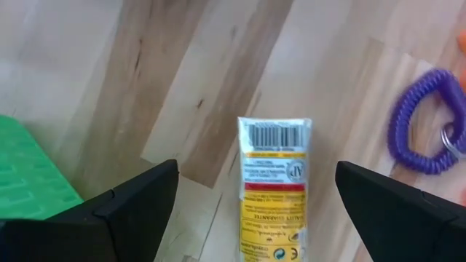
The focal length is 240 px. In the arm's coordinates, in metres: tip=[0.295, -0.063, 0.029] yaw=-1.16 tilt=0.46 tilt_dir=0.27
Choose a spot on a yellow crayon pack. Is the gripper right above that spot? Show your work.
Yellow crayon pack: pixel (273, 191)
Going straight down, the gripper lands at: (255, 173)
Offset right in the image ≈ 0.008 m
Offset up in the image ≈ -0.009 m
Image right, in the arm's axes = (cos(yaw), sin(yaw)) = (cos(-1.16), sin(-1.16)) = (0.399, -0.917)
Image up, in the arm's axes = (-sin(yaw), cos(yaw)) = (0.917, 0.399)
Move = offset right × image right + offset up × image up = 0.008 × (0.399, -0.917) + (-0.009) × (0.917, 0.399) = (-0.005, -0.011) m
New position = tip + move = (0.295, -0.063) + (-0.005, -0.011) = (0.290, -0.074) m
Length of the move = √((-0.005)² + (-0.011)²) = 0.012 m
Lined up (within 0.02 m)? 0.012 < 0.02, so yes
